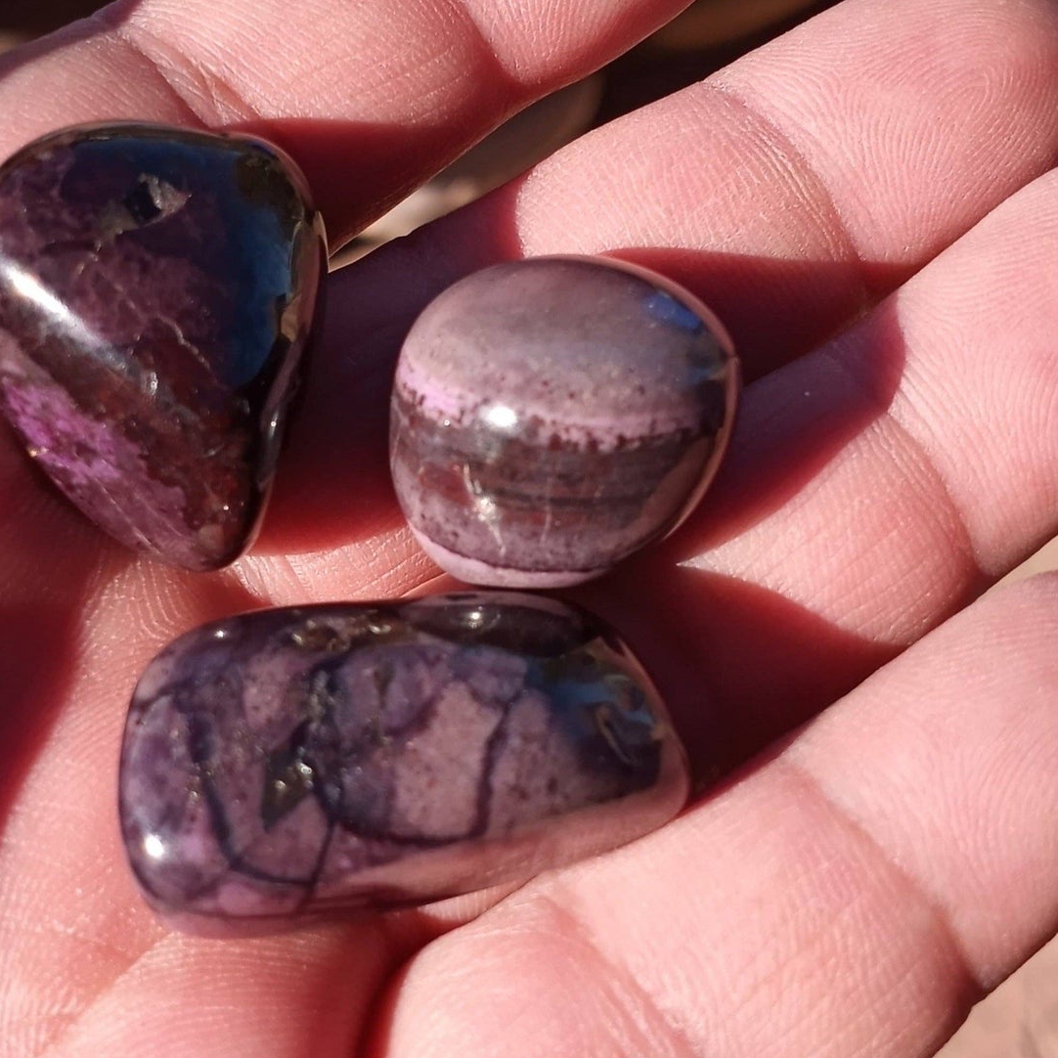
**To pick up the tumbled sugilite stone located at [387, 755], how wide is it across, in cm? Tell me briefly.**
Something like 1.8 cm.

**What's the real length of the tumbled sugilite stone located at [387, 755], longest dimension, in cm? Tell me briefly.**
Best guess, 3.3 cm.

